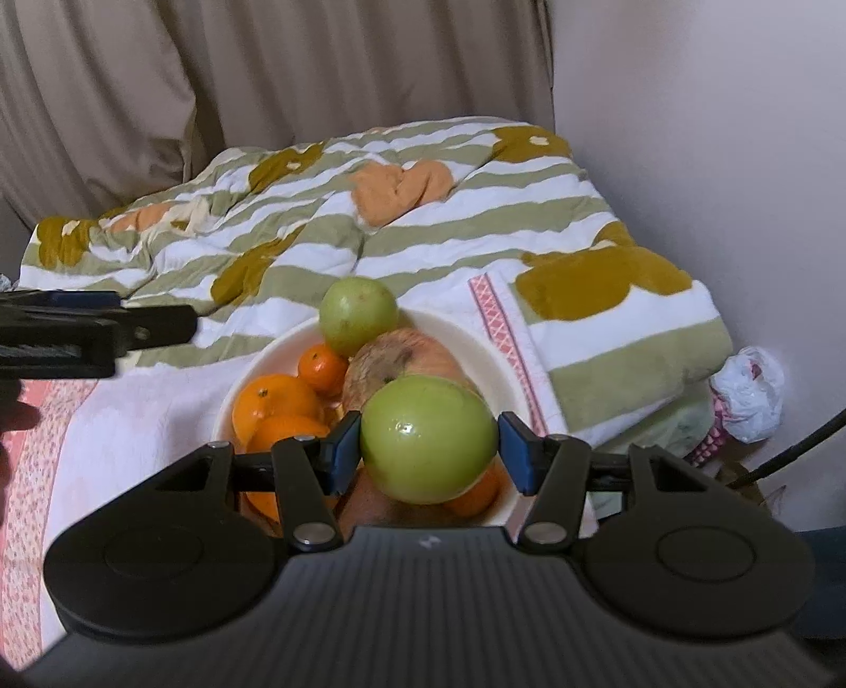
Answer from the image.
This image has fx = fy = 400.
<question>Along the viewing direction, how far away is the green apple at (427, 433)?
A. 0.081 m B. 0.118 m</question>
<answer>B. 0.118 m</answer>
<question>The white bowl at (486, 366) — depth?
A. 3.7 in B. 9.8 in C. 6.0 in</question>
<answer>B. 9.8 in</answer>
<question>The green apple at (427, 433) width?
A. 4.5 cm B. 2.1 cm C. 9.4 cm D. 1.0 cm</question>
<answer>A. 4.5 cm</answer>
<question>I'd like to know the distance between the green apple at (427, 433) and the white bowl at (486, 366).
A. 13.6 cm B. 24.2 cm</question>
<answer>A. 13.6 cm</answer>
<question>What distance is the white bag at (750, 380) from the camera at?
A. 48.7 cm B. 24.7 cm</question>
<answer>A. 48.7 cm</answer>
